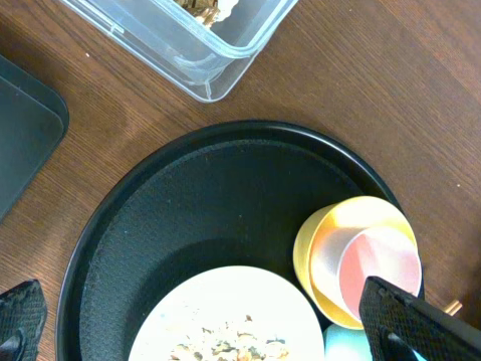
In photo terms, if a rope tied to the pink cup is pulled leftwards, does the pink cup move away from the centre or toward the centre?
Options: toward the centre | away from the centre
toward the centre

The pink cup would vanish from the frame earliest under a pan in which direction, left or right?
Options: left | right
left

